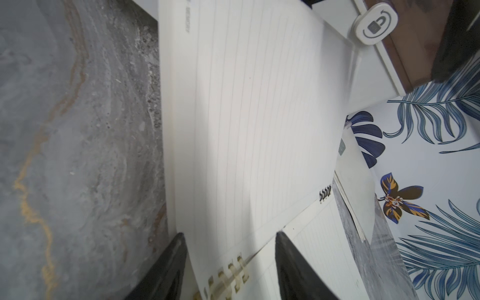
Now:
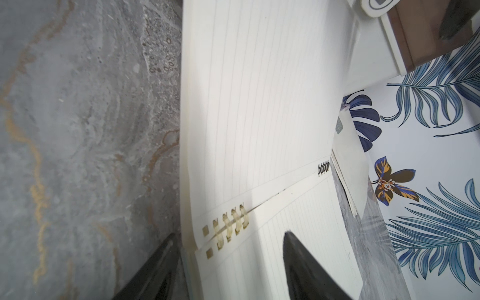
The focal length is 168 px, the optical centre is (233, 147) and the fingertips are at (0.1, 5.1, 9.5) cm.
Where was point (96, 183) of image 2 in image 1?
[103, 253]
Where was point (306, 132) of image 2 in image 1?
[307, 166]
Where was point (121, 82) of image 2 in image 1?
[128, 144]
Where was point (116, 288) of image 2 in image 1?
out of view
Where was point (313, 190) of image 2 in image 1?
[316, 219]
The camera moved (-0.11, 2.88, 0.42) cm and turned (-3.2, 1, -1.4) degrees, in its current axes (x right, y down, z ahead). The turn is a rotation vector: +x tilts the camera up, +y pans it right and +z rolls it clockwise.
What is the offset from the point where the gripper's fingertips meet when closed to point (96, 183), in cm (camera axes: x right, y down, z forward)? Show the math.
Same point in image 1: (103, 253)
Lens distortion: small, but non-square pixels can throw off triangulation
Estimated depth: about 8.8 cm
Right of the camera = (x - centre x) * depth / focal length = (96 - 233) * 8.8 / 168 = -7.2 cm
Down from the camera = (y - centre y) * depth / focal length = (183 - 147) * 8.8 / 168 = 1.9 cm
Offset = (right, down, depth) - fingertips = (-7.2, 1.9, 8.8) - (0.1, 5.1, 9.5) = (-7.3, -3.2, -0.7) cm
Is that point where the fingertips would close? no
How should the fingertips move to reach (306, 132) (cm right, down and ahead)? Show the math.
Same point in image 1: (307, 166)
Lens distortion: small, but non-square pixels can throw off triangulation
Estimated depth: about 20.2 cm
Right of the camera = (x - centre x) * depth / focal length = (306 - 233) * 20.2 / 168 = 8.8 cm
Down from the camera = (y - centre y) * depth / focal length = (132 - 147) * 20.2 / 168 = -1.8 cm
Offset = (right, down, depth) - fingertips = (8.8, -1.8, 20.2) - (0.1, 5.1, 9.5) = (8.7, -6.9, 10.7) cm
Is that point where the fingertips would close? no
